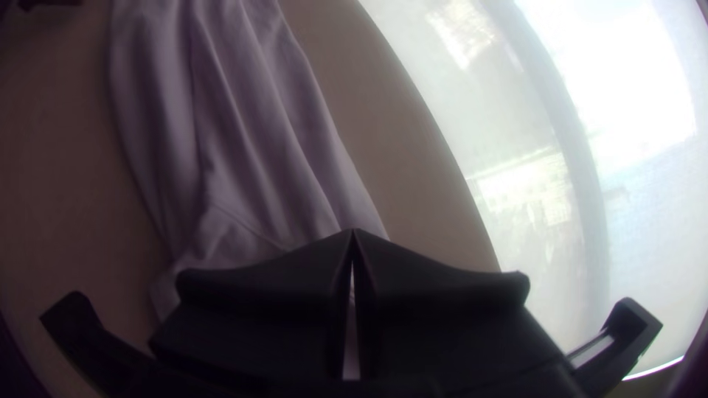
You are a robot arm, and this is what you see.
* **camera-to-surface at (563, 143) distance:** 31.4 cm
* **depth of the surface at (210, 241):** 12.1 cm
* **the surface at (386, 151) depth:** 25.8 cm
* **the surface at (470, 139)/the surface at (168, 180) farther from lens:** The surface at (470, 139)
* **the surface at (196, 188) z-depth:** 12.2 cm
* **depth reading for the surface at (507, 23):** 31.1 cm
